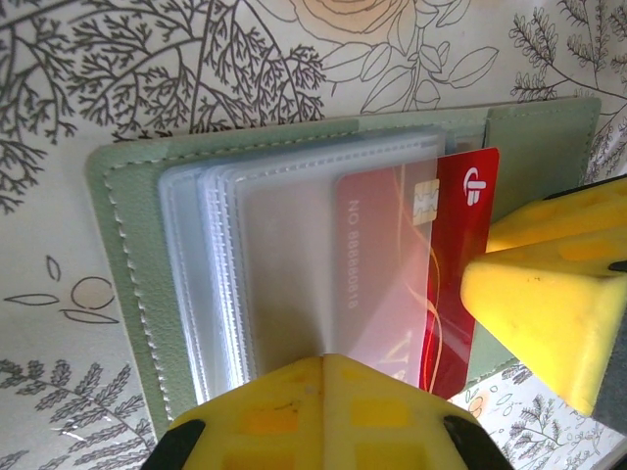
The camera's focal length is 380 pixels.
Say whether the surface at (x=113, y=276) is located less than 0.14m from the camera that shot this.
yep
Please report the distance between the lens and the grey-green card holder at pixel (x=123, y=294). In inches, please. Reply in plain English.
The distance between the lens and the grey-green card holder at pixel (x=123, y=294) is 3.1in.
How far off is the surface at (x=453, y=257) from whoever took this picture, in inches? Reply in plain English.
The estimated depth of the surface at (x=453, y=257) from the camera is 4.3in.
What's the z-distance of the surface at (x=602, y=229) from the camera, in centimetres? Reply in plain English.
The surface at (x=602, y=229) appears at a camera distance of 9.5cm.
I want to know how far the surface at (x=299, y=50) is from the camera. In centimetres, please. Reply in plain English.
The distance from the camera to the surface at (x=299, y=50) is 8.1cm.
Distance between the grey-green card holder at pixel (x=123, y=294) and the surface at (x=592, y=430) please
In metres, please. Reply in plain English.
The surface at (x=592, y=430) lies at a distance from the grey-green card holder at pixel (x=123, y=294) of about 0.324m.
